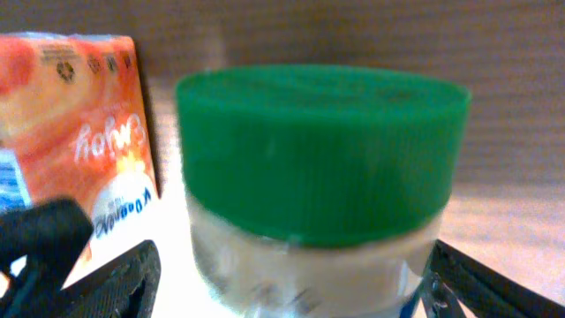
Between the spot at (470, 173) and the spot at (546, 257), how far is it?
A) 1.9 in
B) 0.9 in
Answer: A
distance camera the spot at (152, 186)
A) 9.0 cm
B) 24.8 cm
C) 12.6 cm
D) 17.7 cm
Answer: C
